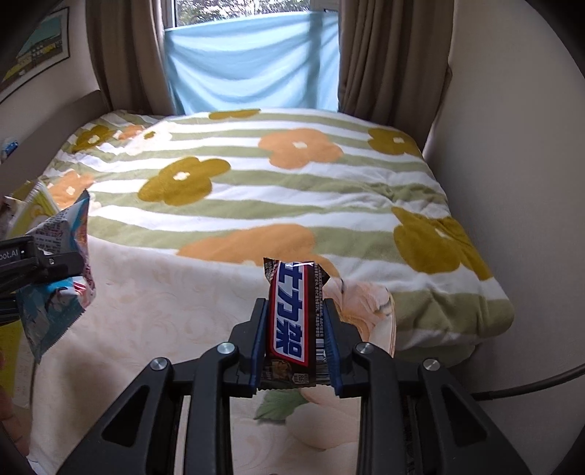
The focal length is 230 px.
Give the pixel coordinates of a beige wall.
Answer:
(519, 183)

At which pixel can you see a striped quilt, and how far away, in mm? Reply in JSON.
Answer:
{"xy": [273, 190], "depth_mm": 574}

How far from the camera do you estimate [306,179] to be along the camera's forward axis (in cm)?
60.9

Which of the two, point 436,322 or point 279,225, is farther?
point 279,225

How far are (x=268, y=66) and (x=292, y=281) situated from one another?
135.2 cm

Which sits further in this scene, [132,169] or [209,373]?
[132,169]

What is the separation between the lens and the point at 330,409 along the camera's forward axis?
139mm

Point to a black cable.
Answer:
(531, 387)

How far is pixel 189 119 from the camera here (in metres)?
0.88

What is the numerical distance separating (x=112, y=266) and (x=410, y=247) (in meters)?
0.49

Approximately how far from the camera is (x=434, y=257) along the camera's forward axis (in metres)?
0.37

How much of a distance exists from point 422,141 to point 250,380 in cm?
125.2

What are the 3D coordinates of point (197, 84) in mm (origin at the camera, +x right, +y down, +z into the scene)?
(-605, -1046, 1038)

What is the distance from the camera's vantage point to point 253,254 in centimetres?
37.6

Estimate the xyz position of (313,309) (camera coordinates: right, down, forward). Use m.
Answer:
(0.010, 0.029, 0.104)

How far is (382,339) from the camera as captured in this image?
16.1 cm

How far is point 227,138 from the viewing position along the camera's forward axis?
75.5 cm

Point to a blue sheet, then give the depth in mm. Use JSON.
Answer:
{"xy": [252, 62], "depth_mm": 933}

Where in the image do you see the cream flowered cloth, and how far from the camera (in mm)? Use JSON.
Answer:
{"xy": [163, 314], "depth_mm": 183}

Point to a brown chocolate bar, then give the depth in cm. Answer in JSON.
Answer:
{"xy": [293, 320], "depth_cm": 10.0}

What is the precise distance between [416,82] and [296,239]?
1027mm

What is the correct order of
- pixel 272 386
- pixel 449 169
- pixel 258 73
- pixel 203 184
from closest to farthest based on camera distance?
pixel 272 386
pixel 203 184
pixel 449 169
pixel 258 73

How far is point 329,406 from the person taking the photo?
0.14 metres
